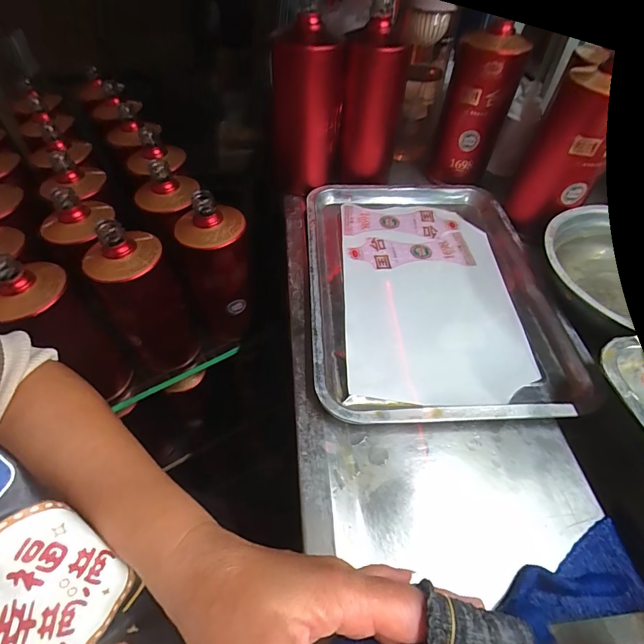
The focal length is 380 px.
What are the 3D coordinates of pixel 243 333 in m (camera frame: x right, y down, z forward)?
(-0.111, 0.016, 0.533)

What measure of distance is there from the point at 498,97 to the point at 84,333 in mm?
603

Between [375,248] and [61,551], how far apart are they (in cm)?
39.9

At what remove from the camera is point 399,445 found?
311 mm

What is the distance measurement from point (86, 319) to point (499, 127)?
606 millimetres

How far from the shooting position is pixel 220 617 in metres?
0.155

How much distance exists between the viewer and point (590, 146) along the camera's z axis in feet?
1.289

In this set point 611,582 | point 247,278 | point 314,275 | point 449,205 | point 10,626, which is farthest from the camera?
point 449,205

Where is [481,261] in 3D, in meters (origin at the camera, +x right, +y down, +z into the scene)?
(0.191, -0.072, 0.450)

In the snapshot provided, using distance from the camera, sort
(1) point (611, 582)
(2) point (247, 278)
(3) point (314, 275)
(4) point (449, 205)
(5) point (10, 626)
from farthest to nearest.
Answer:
(4) point (449, 205) → (2) point (247, 278) → (3) point (314, 275) → (1) point (611, 582) → (5) point (10, 626)

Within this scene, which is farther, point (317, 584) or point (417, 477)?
point (417, 477)

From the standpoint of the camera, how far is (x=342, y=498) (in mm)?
281

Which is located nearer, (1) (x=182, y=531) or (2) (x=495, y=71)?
(1) (x=182, y=531)

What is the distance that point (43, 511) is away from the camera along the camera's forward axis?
191mm

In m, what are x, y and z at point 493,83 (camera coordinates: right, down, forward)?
(0.204, -0.283, 0.447)

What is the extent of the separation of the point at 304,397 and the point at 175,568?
170mm

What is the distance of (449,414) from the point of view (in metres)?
0.311

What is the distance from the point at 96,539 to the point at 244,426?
1.643ft

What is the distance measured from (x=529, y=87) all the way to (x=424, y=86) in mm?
150

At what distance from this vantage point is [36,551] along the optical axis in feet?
0.615

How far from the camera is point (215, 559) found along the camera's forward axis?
0.596 feet

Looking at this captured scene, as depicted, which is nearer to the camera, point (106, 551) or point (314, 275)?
point (106, 551)

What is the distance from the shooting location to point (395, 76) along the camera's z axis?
17.65 inches
